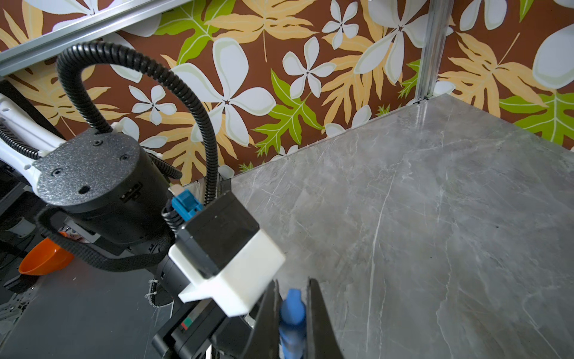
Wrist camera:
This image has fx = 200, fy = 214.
The blue cap at [291, 307] — depth? Give it in inches. A rough figure will do. Return JSON. Answer: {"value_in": 3}
